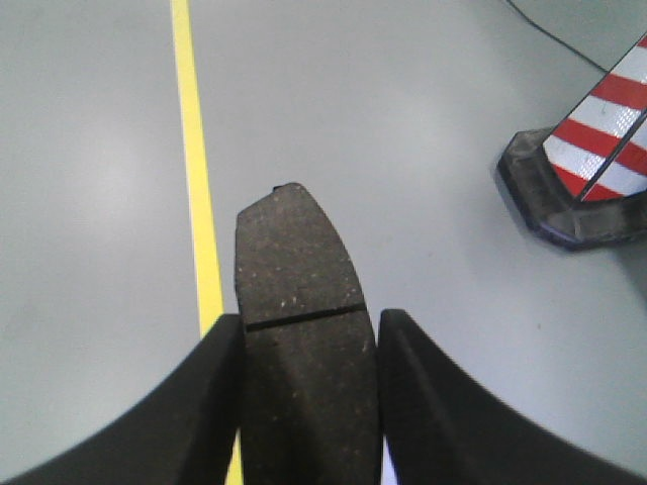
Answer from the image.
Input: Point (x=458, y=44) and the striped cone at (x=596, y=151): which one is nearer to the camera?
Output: the striped cone at (x=596, y=151)
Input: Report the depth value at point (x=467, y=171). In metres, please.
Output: about 1.435m
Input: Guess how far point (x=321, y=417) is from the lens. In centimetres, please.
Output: about 12.1cm
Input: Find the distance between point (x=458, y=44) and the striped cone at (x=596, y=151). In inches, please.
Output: about 27.1in
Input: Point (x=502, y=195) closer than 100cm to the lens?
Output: no
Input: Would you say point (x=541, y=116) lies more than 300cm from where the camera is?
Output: no
